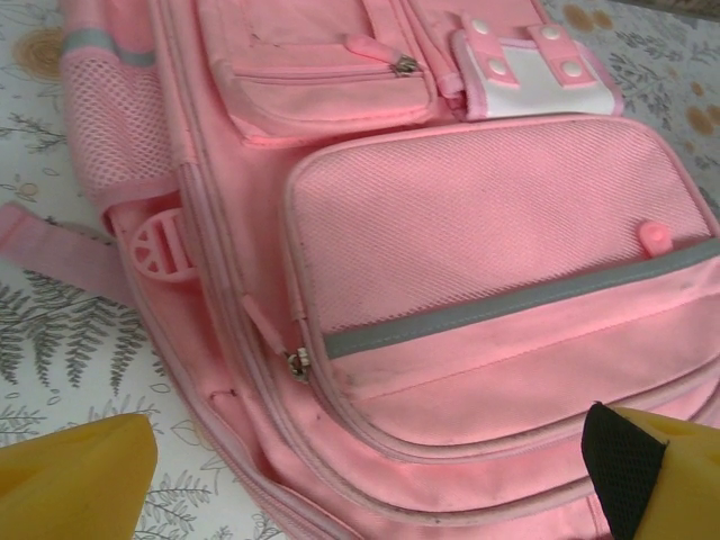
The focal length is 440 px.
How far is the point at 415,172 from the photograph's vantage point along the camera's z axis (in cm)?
20.6

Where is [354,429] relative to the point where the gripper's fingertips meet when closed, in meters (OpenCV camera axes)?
(-0.005, 0.024, 0.068)

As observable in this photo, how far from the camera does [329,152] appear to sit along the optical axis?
197 millimetres

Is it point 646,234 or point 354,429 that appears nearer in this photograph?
point 354,429

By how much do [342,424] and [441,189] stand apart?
115 millimetres

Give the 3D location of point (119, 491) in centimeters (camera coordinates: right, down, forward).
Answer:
(-4.6, 4.2, 8.2)

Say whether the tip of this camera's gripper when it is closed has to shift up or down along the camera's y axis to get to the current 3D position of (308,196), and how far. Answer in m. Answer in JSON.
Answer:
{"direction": "up", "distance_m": 0.066}

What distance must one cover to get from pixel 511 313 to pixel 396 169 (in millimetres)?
83

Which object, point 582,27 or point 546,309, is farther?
point 582,27

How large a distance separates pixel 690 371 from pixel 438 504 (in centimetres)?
13.2

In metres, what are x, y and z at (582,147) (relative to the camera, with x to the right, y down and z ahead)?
(0.119, -0.067, 0.237)

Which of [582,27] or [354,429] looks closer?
[354,429]

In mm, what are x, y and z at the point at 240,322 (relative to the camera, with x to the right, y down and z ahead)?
(-49, 21, 175)

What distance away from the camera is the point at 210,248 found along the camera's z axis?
183 millimetres

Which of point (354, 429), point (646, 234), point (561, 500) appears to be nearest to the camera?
point (354, 429)

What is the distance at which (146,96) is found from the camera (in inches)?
8.30

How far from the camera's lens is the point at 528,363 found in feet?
0.64

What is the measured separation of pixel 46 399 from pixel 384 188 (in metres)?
0.19

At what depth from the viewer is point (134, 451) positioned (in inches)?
3.41

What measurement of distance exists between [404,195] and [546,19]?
209mm

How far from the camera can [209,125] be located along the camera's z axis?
201 millimetres

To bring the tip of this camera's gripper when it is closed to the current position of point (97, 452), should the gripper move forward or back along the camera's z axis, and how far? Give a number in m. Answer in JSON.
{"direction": "back", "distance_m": 0.018}

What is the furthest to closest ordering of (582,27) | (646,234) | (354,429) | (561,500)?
(582,27), (646,234), (561,500), (354,429)

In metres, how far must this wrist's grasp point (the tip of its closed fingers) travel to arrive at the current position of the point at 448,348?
0.09

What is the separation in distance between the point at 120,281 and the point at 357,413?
15.3cm

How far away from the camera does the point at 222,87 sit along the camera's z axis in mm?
204

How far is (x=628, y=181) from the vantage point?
0.24m
